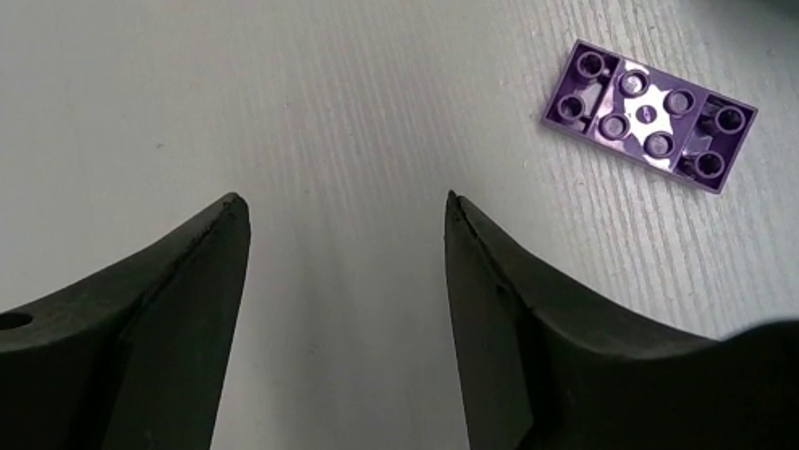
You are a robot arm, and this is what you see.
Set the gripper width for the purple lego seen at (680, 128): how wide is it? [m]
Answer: 0.031 meters
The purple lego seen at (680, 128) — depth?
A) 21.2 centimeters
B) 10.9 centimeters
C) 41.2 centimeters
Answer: A
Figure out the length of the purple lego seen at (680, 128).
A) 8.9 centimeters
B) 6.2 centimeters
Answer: B
